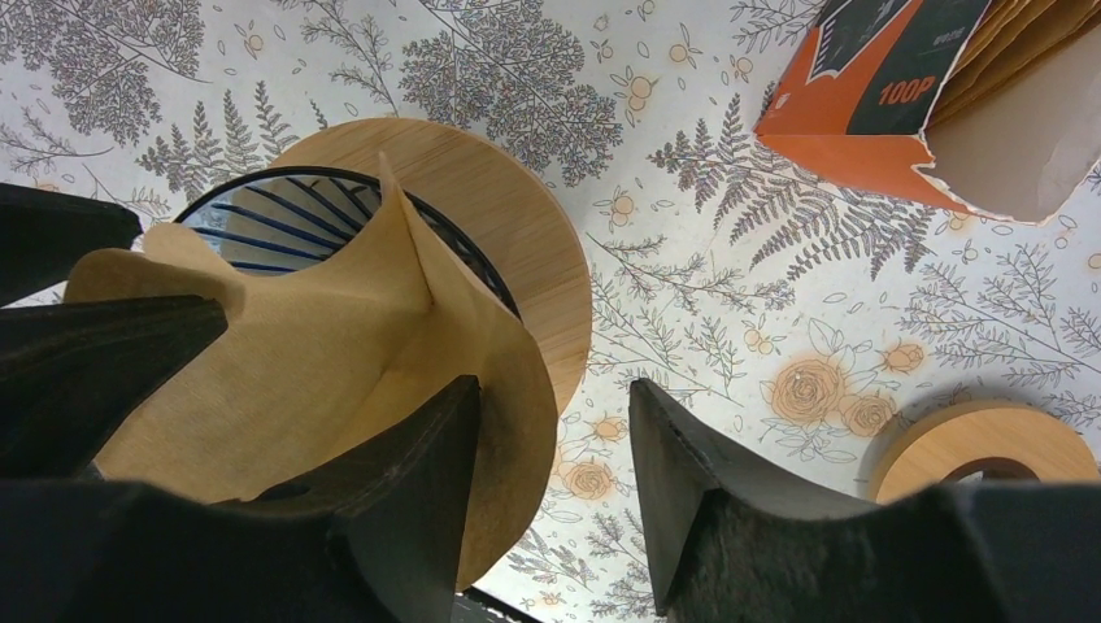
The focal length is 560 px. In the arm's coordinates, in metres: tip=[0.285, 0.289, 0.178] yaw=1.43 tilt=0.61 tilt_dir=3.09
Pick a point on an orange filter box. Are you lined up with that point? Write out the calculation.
Orange filter box: at (1014, 148)
Spot straight below the gripper: (552, 386)
Offset right in the image ≈ 0.153 m
Offset up in the image ≈ 0.060 m
Image right, in the arm's axes = (cos(yaw), sin(yaw)) = (cos(1.43), sin(1.43)) = (0.140, 0.990)
Image up, in the arm's axes = (-sin(yaw), cos(yaw)) = (-0.990, 0.140)
Move = offset right * image right + offset up * image up = 0.153 * (0.140, 0.990) + 0.060 * (-0.990, 0.140) = (-0.038, 0.160) m
Target = tip + move = (0.285, 0.289) + (-0.038, 0.160) = (0.247, 0.449) m
Length of the move = sqrt((-0.038)^2 + 0.160^2) = 0.164 m
Lined up (within 0.02 m)? 0.164 >= 0.02, so no
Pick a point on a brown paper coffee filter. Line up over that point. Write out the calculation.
Brown paper coffee filter: at (357, 331)
Spot straight below the gripper: (552, 386)
Offset right in the image ≈ -0.055 m
Offset up in the image ≈ 0.012 m
Image right, in the arm's axes = (cos(yaw), sin(yaw)) = (cos(1.43), sin(1.43)) = (0.140, 0.990)
Image up, in the arm's axes = (-sin(yaw), cos(yaw)) = (-0.990, 0.140)
Move = offset right * image right + offset up * image up = -0.055 * (0.140, 0.990) + 0.012 * (-0.990, 0.140) = (-0.020, -0.053) m
Target = tip + move = (0.285, 0.289) + (-0.020, -0.053) = (0.265, 0.236) m
Length of the move = sqrt((-0.020)^2 + (-0.053)^2) = 0.057 m
Lined up before the move (within 0.02 m)? 0.057 >= 0.02, so no
